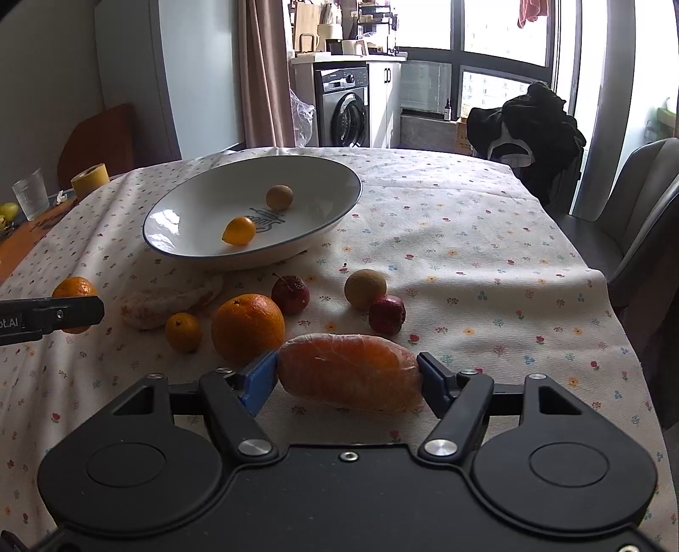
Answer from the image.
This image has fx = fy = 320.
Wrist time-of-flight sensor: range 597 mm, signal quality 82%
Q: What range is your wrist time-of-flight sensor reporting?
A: 597 mm
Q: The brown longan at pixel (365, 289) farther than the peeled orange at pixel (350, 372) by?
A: 76 mm
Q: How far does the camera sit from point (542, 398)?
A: 75 mm
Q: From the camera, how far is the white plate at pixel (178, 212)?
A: 284 mm
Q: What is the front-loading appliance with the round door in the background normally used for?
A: It is normally used for washing clothes.
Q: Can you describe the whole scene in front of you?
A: A table with a patterned cloth holds a dish and several small fruits, and your gripper is around a wrapped, orange-coloured piece of food. Behind the table are a curtain, a front-loading machine and bright windows. A chair stands on the right, with a dark item of clothing piled up near it.
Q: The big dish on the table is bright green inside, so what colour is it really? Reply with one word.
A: White
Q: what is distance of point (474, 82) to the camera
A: 2108 mm
